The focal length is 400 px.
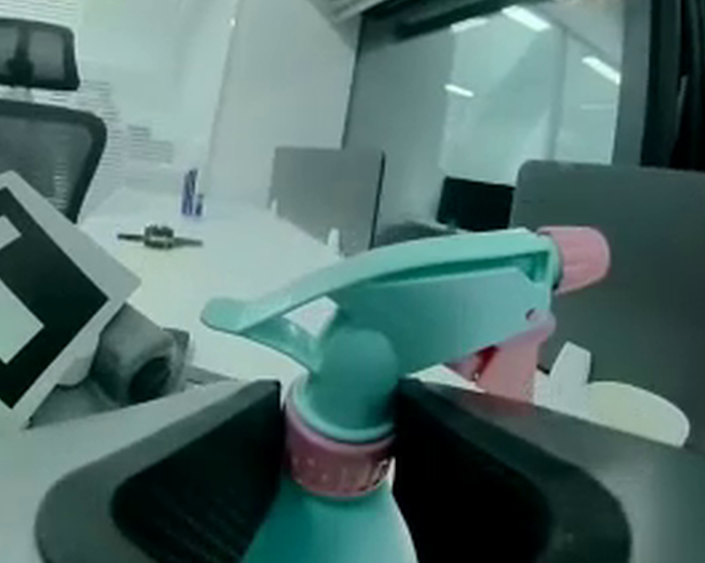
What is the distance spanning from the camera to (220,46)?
147.3 cm

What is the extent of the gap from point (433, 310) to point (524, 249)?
0.090 feet

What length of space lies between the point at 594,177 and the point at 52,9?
1.90 meters

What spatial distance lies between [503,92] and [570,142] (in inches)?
13.07

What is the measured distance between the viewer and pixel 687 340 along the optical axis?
1.027 ft

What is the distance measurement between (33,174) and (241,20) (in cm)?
112.4

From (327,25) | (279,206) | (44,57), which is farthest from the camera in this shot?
(327,25)

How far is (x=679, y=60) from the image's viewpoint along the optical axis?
23.62 inches

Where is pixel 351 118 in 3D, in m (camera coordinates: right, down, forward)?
(-0.003, -0.782, 1.844)

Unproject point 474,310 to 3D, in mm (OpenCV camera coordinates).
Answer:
(30, 8, 102)

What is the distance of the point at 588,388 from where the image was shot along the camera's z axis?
28.2cm

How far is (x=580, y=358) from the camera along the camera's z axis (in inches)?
15.98

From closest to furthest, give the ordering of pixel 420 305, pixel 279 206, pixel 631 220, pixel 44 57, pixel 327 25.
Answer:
pixel 420 305 → pixel 631 220 → pixel 44 57 → pixel 279 206 → pixel 327 25

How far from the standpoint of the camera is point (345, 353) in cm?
10.1

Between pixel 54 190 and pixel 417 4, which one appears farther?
pixel 417 4

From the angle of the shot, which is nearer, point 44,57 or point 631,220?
point 631,220

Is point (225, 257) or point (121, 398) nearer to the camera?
point (121, 398)

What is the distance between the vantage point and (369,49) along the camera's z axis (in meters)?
1.71

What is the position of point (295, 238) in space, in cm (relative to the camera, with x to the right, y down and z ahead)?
(-15.0, -10.9, 104.8)

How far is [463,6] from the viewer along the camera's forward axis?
1336 millimetres

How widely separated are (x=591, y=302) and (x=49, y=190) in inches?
44.86

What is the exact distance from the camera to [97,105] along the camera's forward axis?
53.75 inches

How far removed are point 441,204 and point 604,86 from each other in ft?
2.43
